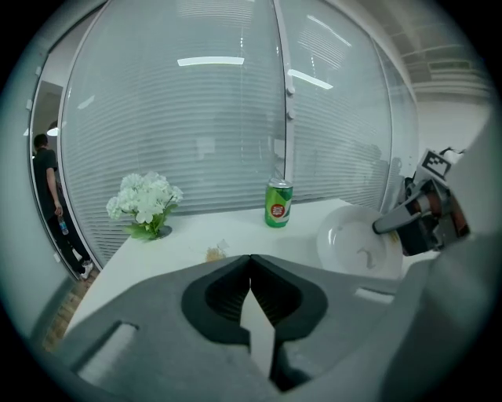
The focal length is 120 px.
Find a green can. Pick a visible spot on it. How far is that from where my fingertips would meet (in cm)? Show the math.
Where the fingertips would meet: at (259, 253), depth ≈ 11.0 cm
Green can: at (279, 190), depth ≈ 26.0 cm
Ahead = object depth − fingertip depth = 26.0 − 11.0 = 15.0 cm
Right of the fingertips ≈ 5.6 cm
Down from the fingertips ≈ -7.4 cm
Straight-line distance = √(ahead² + right² + down²) = √(15.0² + 5.6² + (-7.4)²) = 17.6 cm
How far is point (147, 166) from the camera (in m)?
0.322
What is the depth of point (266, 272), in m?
0.076
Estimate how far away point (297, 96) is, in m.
0.362
